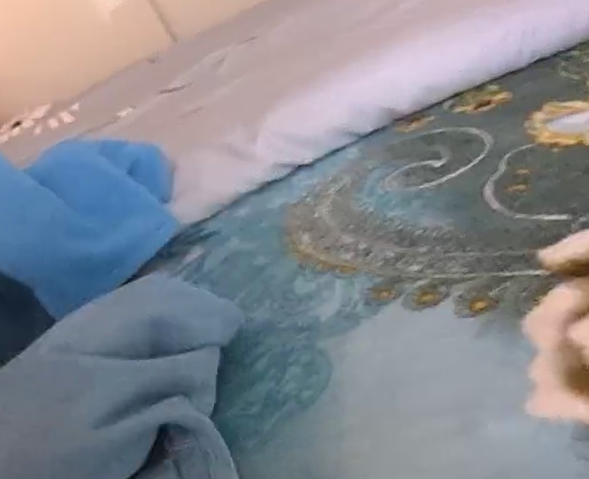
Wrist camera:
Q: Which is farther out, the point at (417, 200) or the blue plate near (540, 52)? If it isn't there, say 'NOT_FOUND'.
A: NOT_FOUND
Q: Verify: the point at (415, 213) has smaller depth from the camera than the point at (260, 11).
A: yes
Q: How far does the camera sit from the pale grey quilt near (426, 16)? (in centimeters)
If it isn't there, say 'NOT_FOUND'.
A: 56 centimeters
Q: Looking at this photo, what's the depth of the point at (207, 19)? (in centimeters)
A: 177 centimeters
